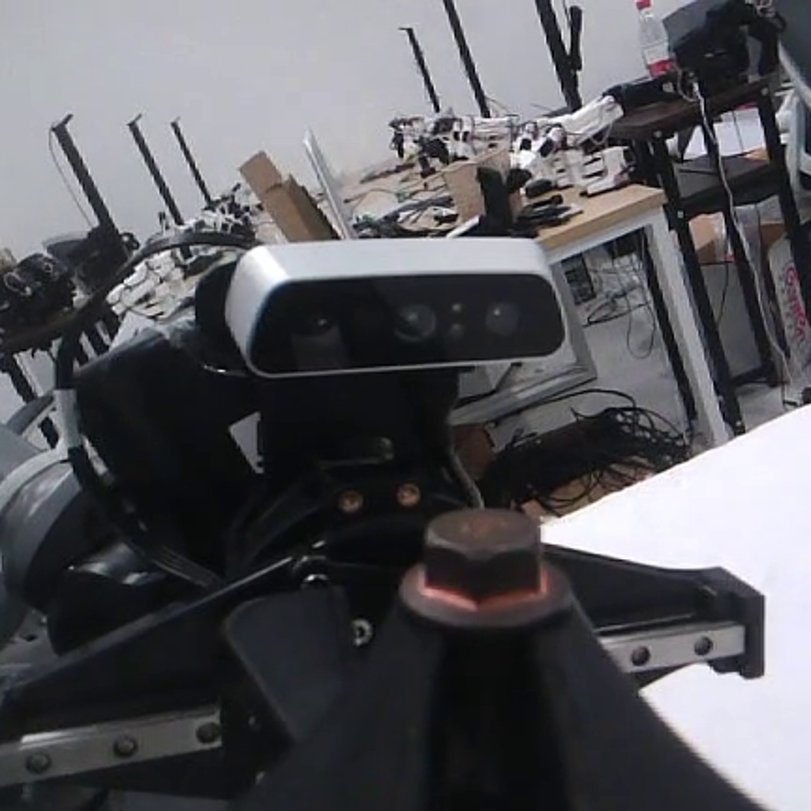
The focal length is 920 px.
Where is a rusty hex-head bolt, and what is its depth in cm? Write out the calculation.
Location: (483, 554)
Edge pixels: (425, 558), (541, 558)
Apparent size = 541 − 425 = 116 px
Actual size ≈ 1.4 cm
Distance from the camera = focal length × actual size ÷ apparent size = 920 × 1.4 ÷ 116 = 11.1 cm
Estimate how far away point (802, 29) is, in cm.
221.5
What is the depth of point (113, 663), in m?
0.184
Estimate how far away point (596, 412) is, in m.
2.715
